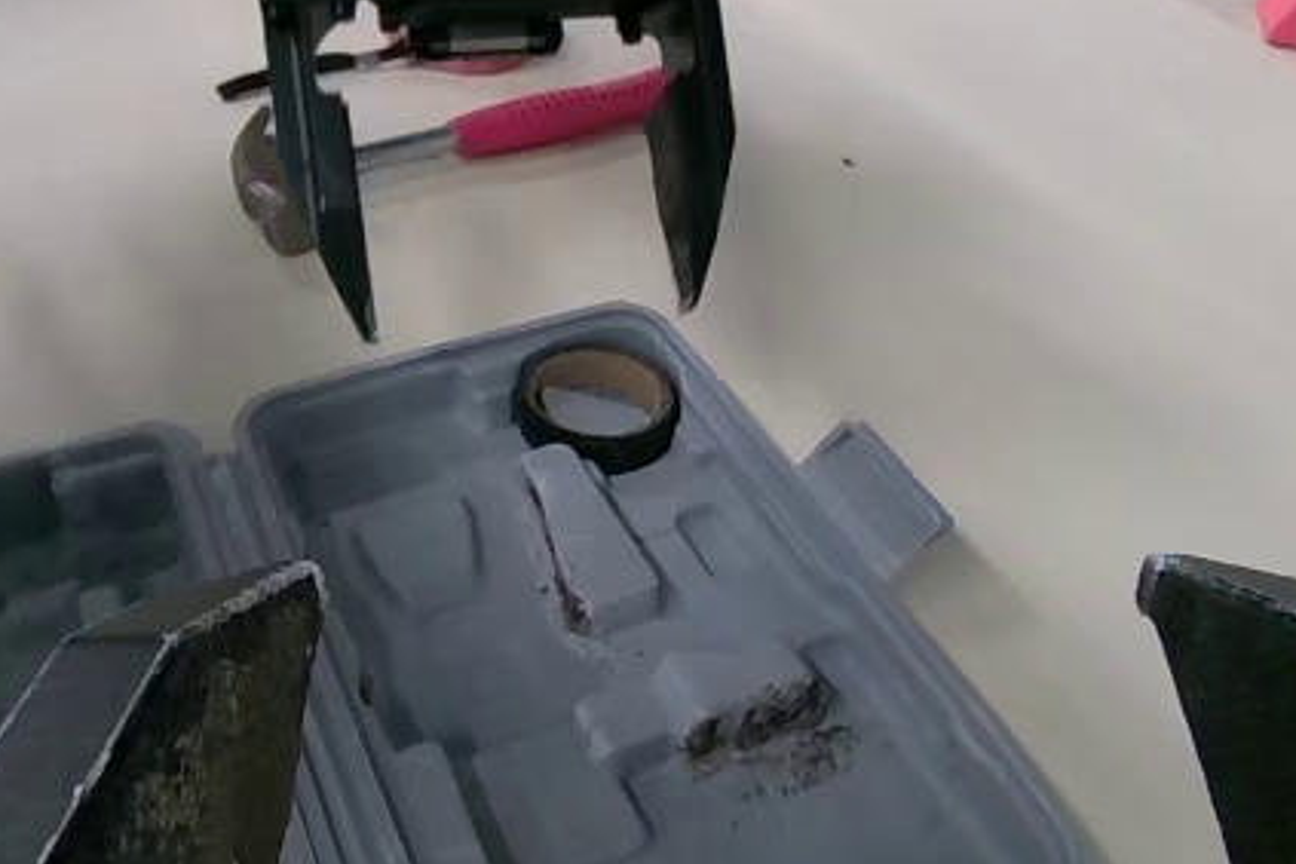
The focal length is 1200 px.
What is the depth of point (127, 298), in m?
0.369
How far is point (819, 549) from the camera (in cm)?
27.0
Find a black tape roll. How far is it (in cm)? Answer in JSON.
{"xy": [629, 375], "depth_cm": 31.4}
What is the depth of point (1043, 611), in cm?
28.0
